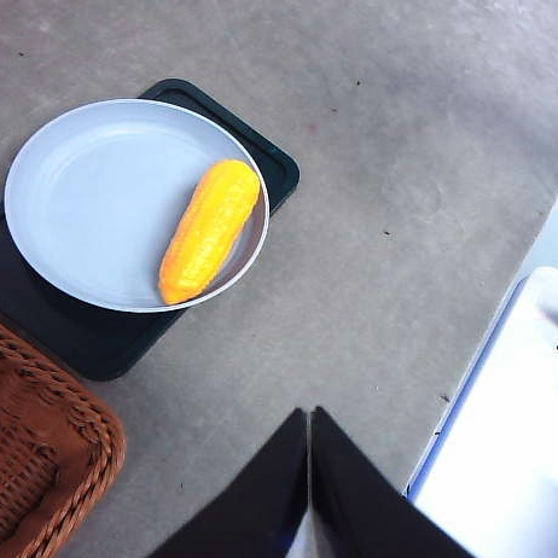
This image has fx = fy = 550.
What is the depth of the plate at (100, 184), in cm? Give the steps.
Actual size ≈ 20.2 cm
Edge pixels: (5, 205), (267, 205)
Apparent size = 267 - 5 = 262 px
Depth = focal length * actual size / apparent size = 550 * 20.2 / 262 = 42.4 cm
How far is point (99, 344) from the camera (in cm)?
41.2
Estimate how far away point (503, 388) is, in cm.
49.3
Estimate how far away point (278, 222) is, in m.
0.507
